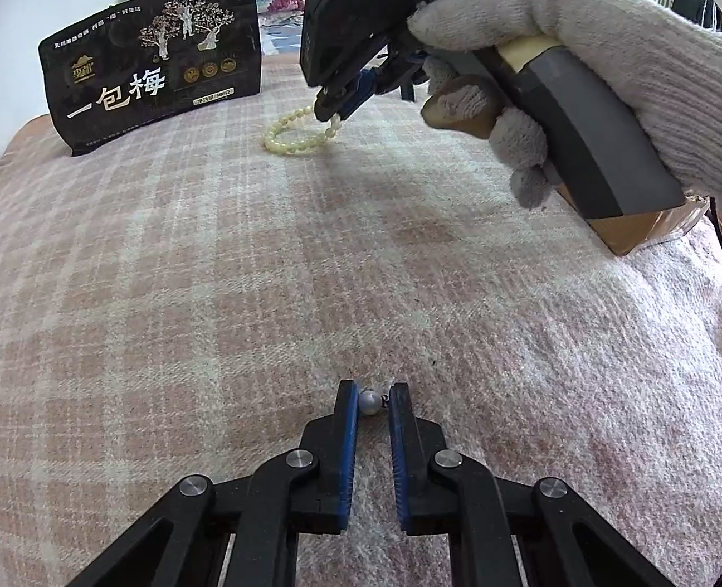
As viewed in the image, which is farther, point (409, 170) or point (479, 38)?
point (409, 170)

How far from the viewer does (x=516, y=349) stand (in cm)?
14.2

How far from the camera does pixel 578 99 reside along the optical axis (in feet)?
0.269

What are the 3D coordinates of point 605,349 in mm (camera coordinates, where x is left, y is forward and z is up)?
(-128, 145, -28)

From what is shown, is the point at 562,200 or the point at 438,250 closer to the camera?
the point at 438,250

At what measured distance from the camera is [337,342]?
0.459 feet

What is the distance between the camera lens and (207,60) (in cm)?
26.6

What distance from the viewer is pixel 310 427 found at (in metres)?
0.095

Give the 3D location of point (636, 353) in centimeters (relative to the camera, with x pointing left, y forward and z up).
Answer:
(-15.3, 14.3, -3.2)

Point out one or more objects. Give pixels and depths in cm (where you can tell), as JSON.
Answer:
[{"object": "plaid blanket", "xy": [203, 288], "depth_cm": 15.2}, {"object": "pale yellow bead bracelet", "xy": [288, 134]}, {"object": "small pale grey bead", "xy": [368, 401], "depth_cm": 11.8}]

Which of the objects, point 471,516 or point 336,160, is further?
point 336,160

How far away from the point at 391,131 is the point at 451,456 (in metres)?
0.259

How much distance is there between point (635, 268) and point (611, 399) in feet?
0.393

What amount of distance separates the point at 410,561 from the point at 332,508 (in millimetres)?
52

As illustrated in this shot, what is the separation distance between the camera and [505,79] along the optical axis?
101mm

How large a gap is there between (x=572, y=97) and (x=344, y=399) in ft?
0.414

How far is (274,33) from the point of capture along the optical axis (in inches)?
27.81

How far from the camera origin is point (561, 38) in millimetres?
75
